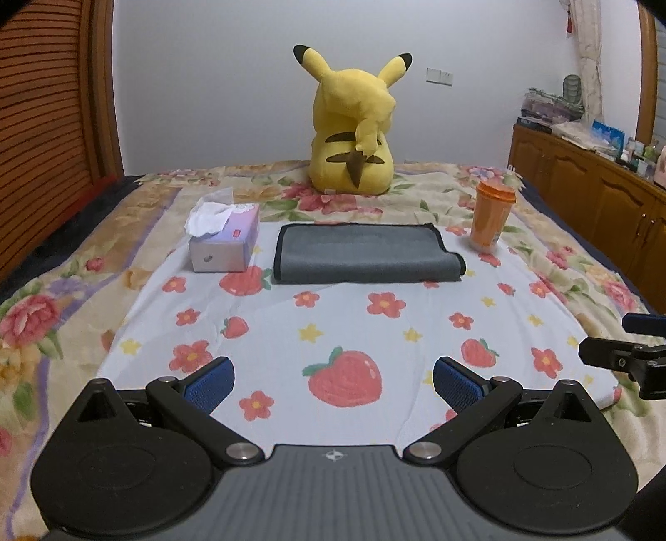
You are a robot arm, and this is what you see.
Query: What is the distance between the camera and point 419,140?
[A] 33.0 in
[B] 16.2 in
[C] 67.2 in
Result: C
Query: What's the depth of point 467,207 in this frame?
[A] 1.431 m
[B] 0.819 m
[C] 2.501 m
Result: B
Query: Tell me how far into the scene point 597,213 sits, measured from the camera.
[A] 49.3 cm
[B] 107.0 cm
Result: B
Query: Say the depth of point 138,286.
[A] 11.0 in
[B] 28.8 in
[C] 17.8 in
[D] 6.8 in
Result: C
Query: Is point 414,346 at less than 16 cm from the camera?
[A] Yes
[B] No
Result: B
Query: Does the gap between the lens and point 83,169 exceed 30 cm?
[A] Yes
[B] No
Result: A
